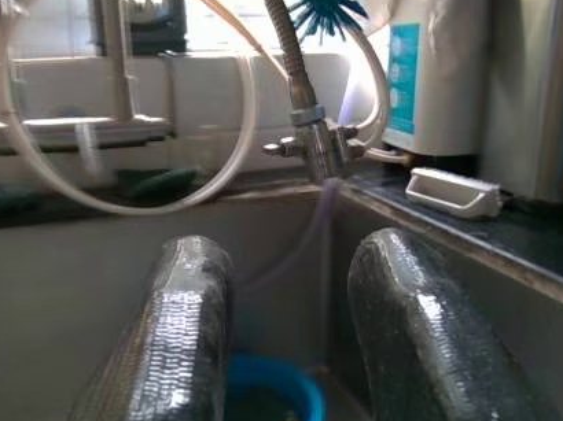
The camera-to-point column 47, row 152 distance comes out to 492 mm.
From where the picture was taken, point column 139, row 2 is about 536 mm away.
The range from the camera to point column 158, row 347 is 63 mm.
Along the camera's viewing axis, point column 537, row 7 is 429 mm out.
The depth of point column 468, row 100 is 497 mm.
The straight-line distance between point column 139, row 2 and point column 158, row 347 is 536 mm.
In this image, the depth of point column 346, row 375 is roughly 573 mm.
